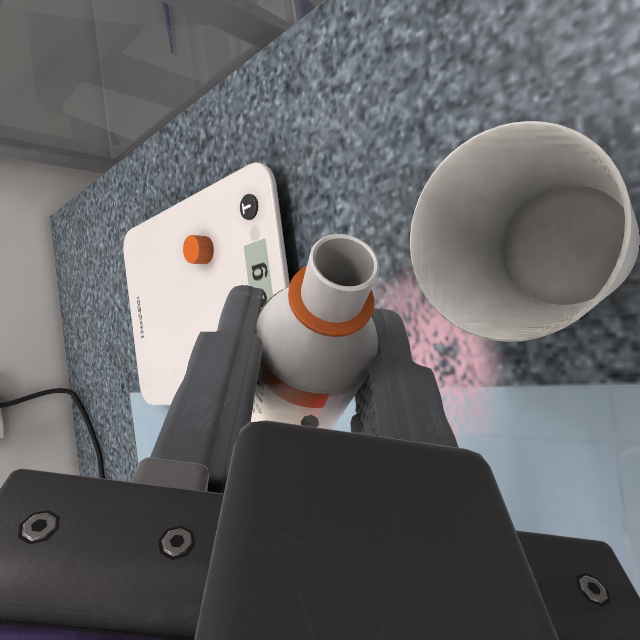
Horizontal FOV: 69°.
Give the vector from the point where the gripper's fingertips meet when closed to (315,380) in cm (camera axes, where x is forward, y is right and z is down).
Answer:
(-3.6, 0.2, 1.2)

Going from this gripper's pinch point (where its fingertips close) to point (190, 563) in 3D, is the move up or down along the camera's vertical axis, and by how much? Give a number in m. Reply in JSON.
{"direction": "down", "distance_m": 0.027}

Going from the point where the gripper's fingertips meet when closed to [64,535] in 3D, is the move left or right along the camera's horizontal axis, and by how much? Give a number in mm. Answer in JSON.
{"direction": "left", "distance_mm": 30}

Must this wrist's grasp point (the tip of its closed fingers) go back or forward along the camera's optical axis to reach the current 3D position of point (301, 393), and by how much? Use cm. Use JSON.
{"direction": "back", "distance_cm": 3.3}

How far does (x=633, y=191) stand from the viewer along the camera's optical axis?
0.638 ft

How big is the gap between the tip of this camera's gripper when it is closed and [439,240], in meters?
0.072

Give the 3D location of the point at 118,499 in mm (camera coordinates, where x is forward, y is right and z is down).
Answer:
(67, -29, 26)

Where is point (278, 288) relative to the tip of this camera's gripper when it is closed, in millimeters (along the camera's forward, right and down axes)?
(156, -25, -26)

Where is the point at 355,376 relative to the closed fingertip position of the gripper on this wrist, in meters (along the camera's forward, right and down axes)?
(-0.032, 0.013, 0.011)

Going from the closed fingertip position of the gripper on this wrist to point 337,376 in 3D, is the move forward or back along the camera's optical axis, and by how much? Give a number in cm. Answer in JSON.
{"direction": "back", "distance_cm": 3.5}

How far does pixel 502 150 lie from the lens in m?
0.170

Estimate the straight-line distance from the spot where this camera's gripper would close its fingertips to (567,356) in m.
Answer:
0.131

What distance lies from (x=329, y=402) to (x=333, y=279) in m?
0.035

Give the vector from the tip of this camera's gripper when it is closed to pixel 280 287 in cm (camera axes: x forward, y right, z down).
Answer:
(15.5, -2.3, -2.6)

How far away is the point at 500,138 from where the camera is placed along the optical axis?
6.34 inches

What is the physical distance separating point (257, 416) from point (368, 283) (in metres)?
0.076

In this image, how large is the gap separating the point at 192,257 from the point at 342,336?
0.269 m

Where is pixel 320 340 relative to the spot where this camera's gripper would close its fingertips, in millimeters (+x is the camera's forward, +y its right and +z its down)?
(-41, 3, 1)

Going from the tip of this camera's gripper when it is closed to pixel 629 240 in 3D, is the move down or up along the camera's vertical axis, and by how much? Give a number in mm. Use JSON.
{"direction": "up", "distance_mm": 27}

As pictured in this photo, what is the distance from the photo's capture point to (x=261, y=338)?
5.01 inches
